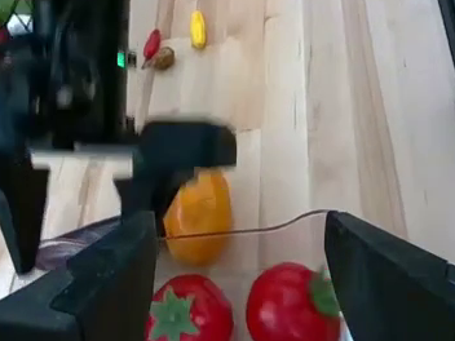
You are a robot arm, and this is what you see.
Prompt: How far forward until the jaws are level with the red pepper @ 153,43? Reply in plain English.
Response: Looking down the gripper's axis, the fingertips are behind the red pepper @ 153,43 by 43.2 centimetres.

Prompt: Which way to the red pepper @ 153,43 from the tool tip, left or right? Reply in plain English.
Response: To center on the red pepper @ 153,43, the arm must translate left.

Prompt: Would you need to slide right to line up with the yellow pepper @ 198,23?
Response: No.

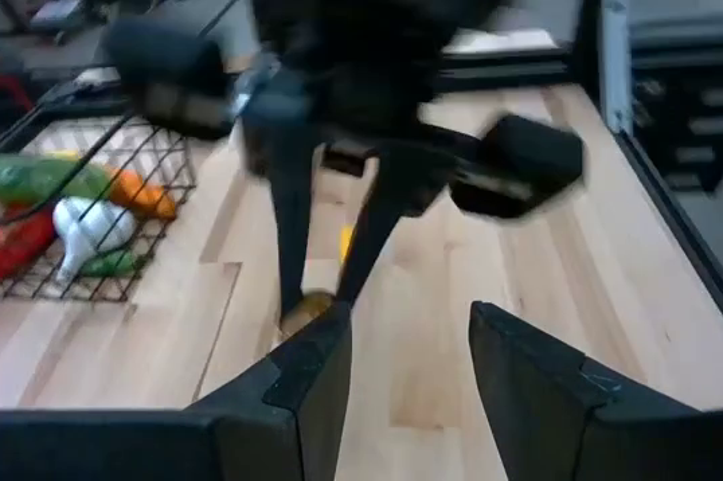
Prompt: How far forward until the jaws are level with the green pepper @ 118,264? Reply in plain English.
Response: Looking down the gripper's axis, the fingertips are behind the green pepper @ 118,264 by 25.4 centimetres.

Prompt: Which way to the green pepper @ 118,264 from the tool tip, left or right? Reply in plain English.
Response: To center on the green pepper @ 118,264, the arm must translate left.

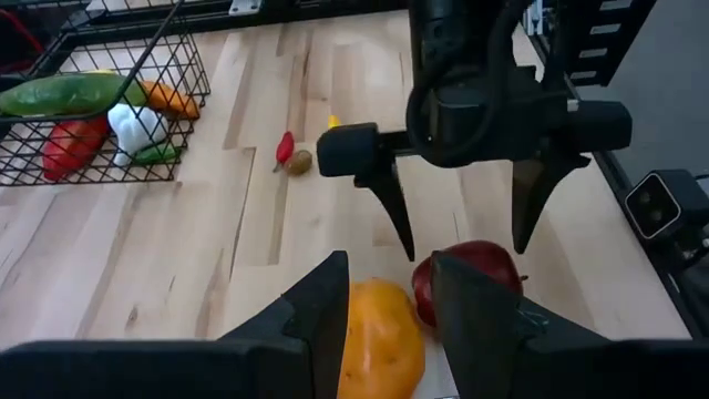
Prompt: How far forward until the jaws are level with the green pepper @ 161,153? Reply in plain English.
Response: Looking down the gripper's axis, the fingertips are behind the green pepper @ 161,153 by 31.3 centimetres.

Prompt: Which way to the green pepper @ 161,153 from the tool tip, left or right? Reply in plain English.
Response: To center on the green pepper @ 161,153, the arm must translate left.

